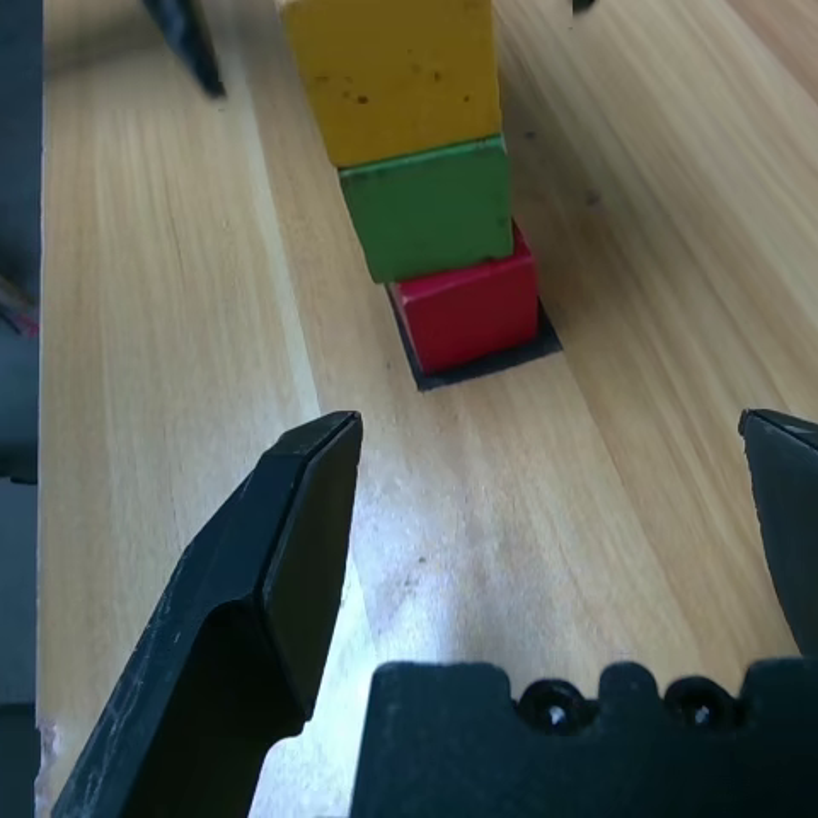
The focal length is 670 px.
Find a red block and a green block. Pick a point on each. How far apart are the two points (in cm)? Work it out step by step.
Red block: at (469, 307), depth ≈ 19.2 cm
Green block: at (438, 203), depth ≈ 16.3 cm
Difference in the image plane ≈ 2.2 cm
Depth difference = 19.2 - 16.3 = 2.9 cm
Total distance = √(difference in the image plane² + depth difference²) = √(2.2² + 2.9²) = 3.6 cm
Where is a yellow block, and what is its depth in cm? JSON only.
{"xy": [392, 77], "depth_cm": 13.6}
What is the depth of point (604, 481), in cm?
19.3
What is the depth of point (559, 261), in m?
0.234
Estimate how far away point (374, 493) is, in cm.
19.7
